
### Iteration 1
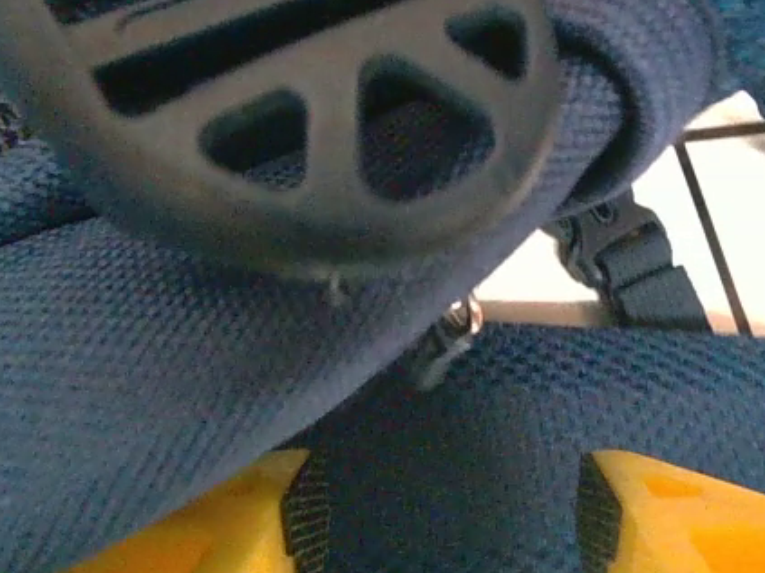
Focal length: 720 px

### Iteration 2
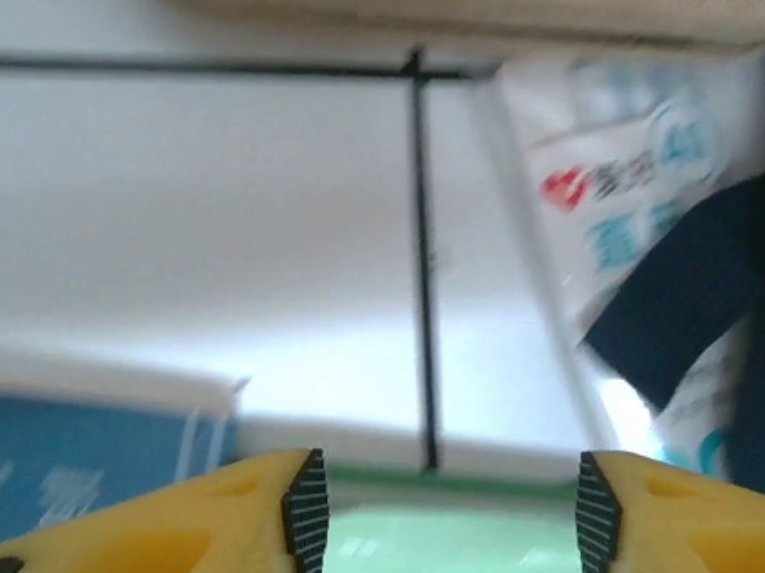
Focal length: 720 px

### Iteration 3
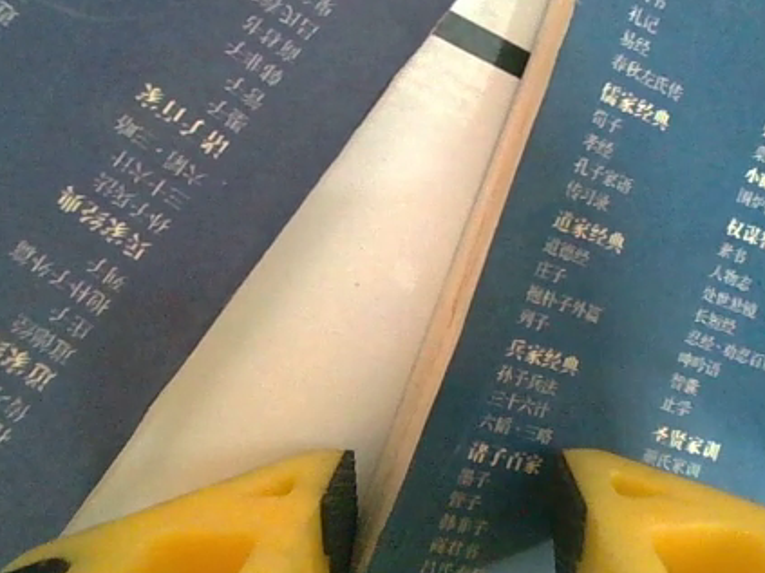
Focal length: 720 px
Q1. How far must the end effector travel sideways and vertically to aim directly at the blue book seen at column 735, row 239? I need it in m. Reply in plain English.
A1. The offset is 0.039 metres to the right and 0.026 metres up.

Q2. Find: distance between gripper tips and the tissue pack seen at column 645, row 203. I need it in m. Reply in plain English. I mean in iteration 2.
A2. 0.102 metres in a straight line.


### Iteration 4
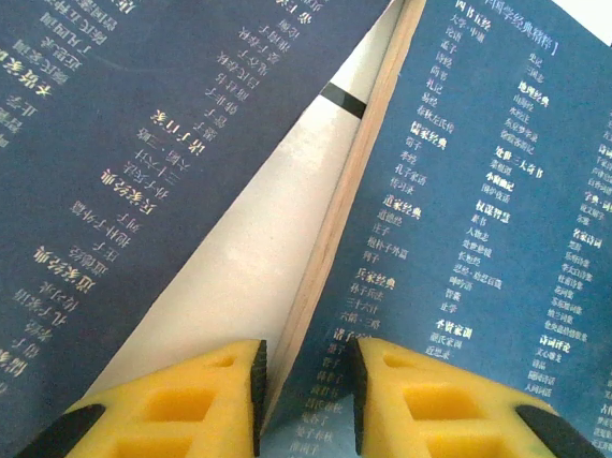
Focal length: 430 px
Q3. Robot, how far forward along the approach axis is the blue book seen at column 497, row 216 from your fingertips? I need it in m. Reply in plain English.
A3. Roughly 0.023 metres.


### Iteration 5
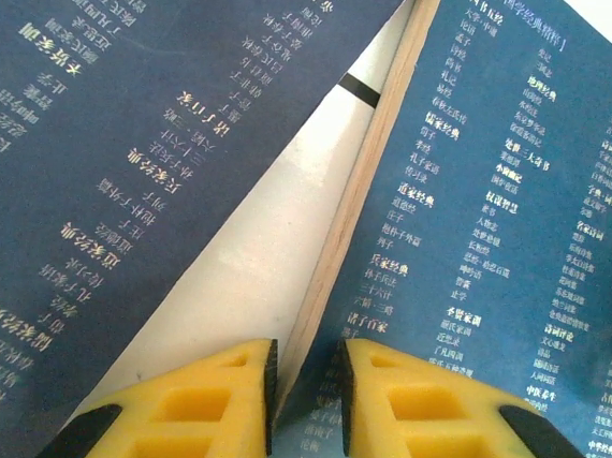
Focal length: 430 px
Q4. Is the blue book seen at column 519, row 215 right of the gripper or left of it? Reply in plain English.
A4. Going by the photo, right.


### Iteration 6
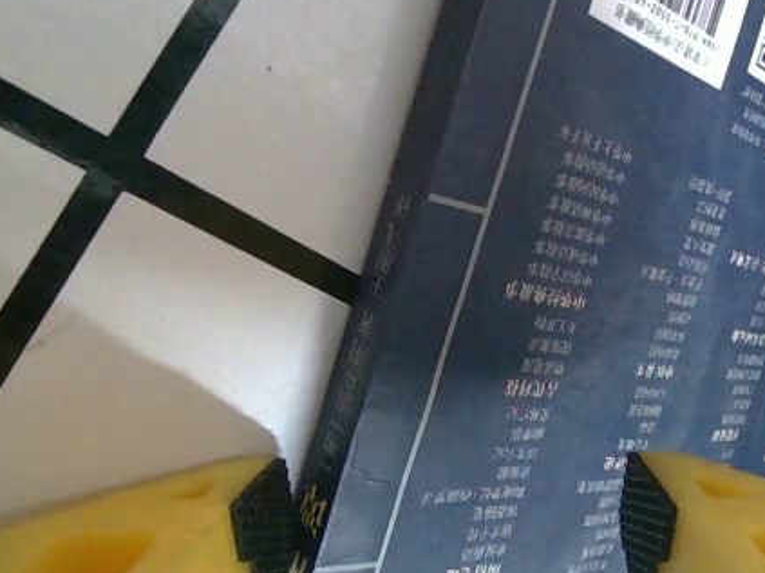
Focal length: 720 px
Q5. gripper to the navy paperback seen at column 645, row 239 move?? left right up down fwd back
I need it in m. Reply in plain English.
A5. 0.030 metres to the right, 0.021 metres up and 0.030 metres forward.

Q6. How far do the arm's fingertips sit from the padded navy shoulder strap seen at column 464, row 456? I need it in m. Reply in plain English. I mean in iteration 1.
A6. I estimate 0.032 metres.

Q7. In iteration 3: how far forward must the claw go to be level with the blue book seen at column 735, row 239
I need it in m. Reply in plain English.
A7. 0.019 metres more.

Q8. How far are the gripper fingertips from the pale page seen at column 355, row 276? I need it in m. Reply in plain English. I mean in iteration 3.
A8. I estimate 0.030 metres.

